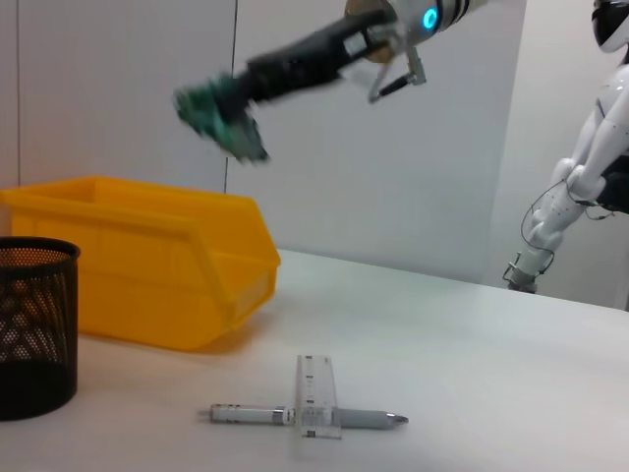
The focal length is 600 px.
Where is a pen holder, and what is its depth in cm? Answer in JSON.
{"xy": [33, 329], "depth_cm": 39.1}
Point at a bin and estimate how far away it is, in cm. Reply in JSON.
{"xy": [148, 281], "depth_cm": 50.7}
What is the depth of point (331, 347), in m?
0.565
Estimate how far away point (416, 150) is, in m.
0.844
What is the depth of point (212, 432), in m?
0.403
